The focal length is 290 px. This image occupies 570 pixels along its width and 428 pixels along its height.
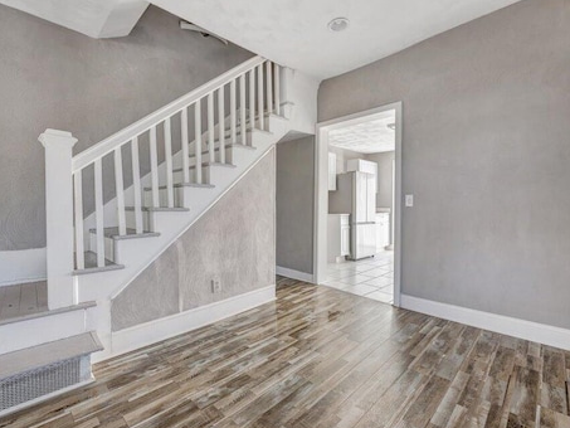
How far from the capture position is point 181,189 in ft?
7.73

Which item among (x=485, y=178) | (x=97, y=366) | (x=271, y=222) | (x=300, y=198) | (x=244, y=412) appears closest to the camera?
(x=244, y=412)

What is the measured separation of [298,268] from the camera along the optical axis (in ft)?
13.4

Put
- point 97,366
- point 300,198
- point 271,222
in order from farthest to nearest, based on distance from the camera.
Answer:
point 300,198 → point 271,222 → point 97,366

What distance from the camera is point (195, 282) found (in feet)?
8.47

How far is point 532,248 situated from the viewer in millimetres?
2244

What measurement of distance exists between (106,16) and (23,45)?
0.69 meters

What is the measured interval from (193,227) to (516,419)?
2433mm

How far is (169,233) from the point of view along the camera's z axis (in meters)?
2.28

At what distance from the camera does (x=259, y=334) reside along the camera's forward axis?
2.42 meters

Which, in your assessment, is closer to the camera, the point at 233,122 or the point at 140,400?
the point at 140,400

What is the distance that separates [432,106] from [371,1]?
1.12 metres

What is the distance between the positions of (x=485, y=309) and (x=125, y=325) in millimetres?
2916

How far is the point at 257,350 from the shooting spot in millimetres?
2163

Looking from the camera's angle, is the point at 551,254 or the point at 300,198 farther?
the point at 300,198

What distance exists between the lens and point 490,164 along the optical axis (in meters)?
2.43

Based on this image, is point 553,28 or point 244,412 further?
point 553,28

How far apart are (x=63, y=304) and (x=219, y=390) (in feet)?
3.55

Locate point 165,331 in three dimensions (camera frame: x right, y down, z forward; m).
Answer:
(-0.97, 0.95, 2.38)

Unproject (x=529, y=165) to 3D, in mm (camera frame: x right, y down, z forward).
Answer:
(1936, -388, 2245)

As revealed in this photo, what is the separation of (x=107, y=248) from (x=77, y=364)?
0.80 meters

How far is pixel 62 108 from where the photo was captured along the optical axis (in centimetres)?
251

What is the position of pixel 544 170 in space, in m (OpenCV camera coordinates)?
(2.00, -0.34, 2.18)
